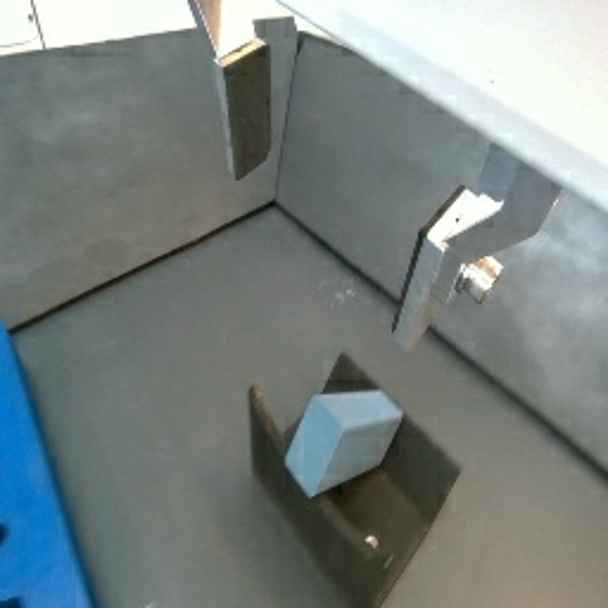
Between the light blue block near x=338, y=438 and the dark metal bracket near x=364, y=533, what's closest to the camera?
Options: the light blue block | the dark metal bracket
the light blue block

